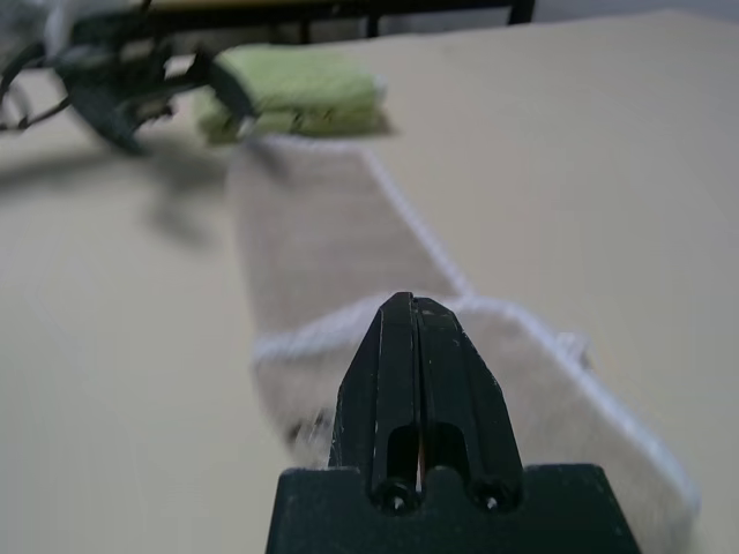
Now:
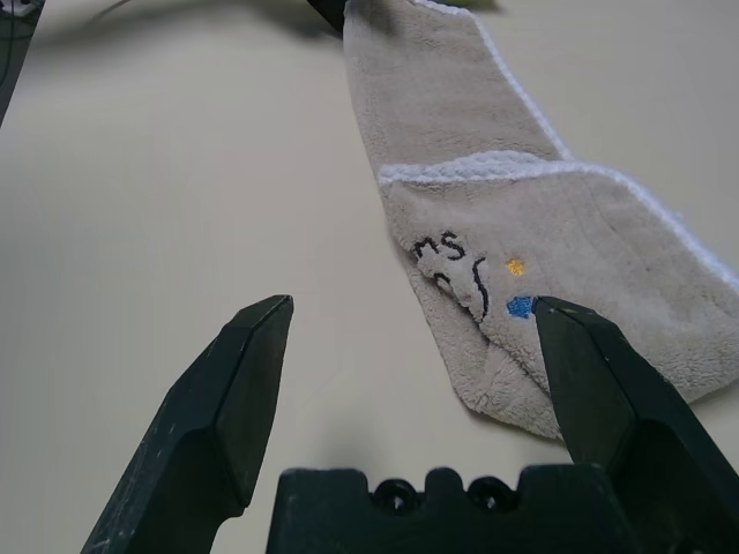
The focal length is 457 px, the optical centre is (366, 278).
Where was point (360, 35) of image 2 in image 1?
[245, 183]
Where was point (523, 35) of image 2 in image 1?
[414, 157]
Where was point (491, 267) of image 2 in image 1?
hidden
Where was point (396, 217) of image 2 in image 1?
[267, 401]
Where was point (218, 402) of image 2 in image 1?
on the gripper
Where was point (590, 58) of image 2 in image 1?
[482, 171]
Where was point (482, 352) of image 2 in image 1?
out of view
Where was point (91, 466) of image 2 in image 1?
out of view
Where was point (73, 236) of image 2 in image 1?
out of view
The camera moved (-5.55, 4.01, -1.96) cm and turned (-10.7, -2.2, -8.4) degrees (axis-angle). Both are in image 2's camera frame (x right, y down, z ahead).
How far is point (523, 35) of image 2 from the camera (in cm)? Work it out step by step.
Match in image 1: (414, 157)
Lens distortion: small
Corrected for the turn = (414, 157) rotated by (10.7, 2.2, 8.4) degrees = (461, 70)
Shift in x = 461 - 523 = -62 px
Pixels from centre = 461 - 366 = 95 px
Depth = (focal length * move right - pixels from centre * move ahead) / shift = (457 * (-5.55) - 95 * (-1.96)) / (-62) = (-2536.35 - (-186.2)) / (-62) = -2350.15 / (-62) = 37.9 cm
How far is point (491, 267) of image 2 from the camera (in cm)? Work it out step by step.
Match in image 1: hidden, so can't triangulate
Depth by eye: about 20.9 cm
